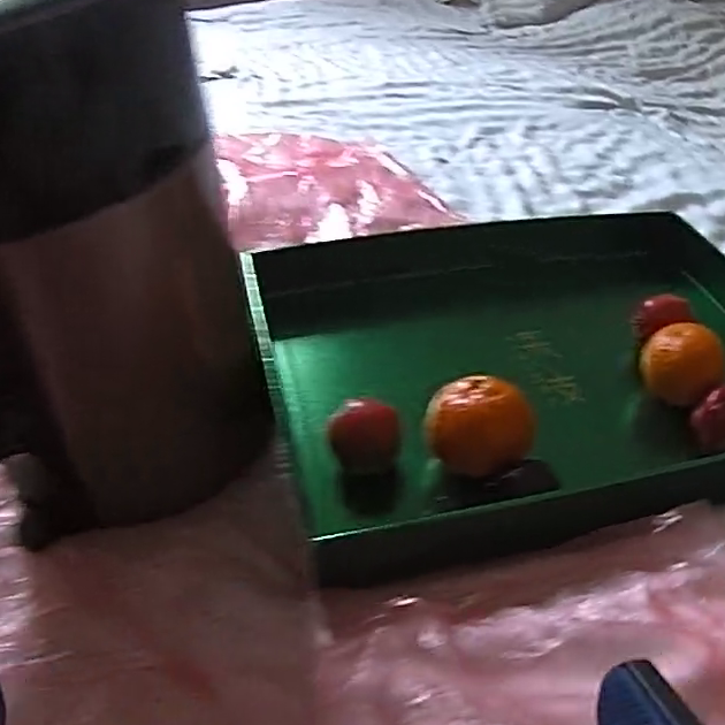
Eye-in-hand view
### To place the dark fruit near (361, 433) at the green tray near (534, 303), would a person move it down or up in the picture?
Up.

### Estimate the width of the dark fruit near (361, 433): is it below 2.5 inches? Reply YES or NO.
YES.

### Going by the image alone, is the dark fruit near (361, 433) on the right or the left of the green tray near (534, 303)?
Left.

